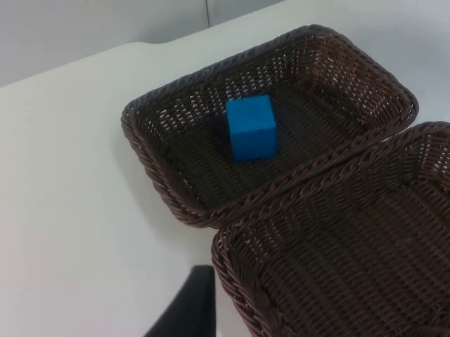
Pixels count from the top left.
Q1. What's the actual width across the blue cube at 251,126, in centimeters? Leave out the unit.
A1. 5.0

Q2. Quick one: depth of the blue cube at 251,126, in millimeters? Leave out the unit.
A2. 461

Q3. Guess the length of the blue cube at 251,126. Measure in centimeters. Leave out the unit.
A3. 7.1

